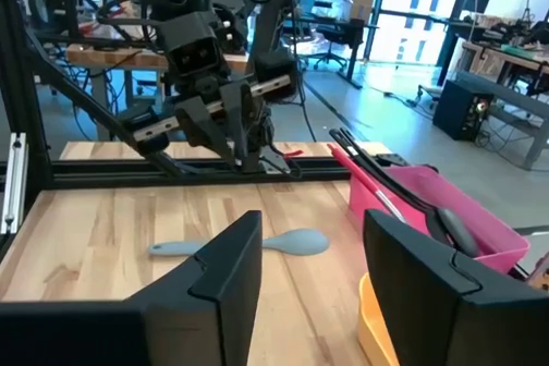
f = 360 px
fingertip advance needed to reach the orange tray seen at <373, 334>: 194 mm.
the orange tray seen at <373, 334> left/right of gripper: Right.
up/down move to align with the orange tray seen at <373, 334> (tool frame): 245 mm down.
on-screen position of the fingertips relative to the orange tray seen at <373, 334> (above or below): Above.
